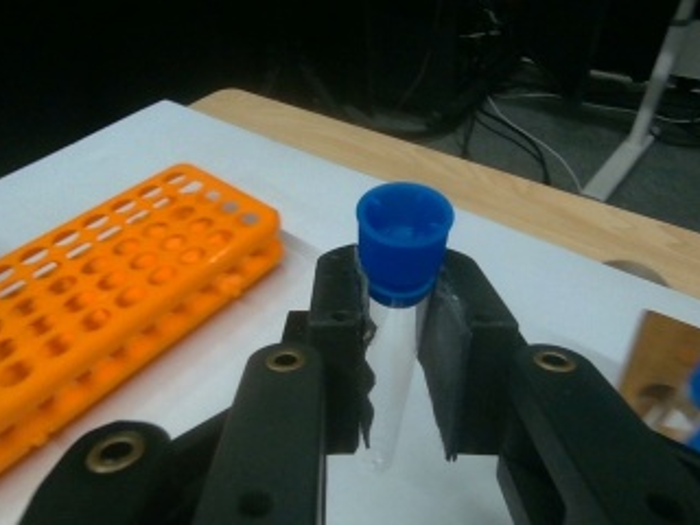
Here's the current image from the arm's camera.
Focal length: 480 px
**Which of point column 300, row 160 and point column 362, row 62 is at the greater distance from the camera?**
point column 362, row 62

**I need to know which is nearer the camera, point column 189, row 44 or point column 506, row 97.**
point column 189, row 44

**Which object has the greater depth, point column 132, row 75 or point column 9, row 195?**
point column 132, row 75

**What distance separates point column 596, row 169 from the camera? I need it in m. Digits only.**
1.49

